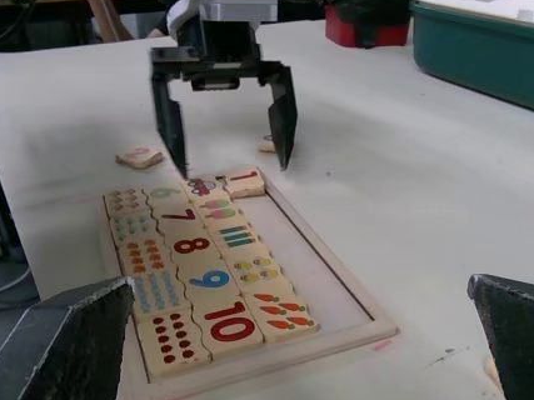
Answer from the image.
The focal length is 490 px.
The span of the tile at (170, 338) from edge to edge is 0.027 m.
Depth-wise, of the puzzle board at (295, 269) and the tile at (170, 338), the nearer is the tile.
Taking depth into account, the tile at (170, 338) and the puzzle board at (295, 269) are 0.085 m apart.
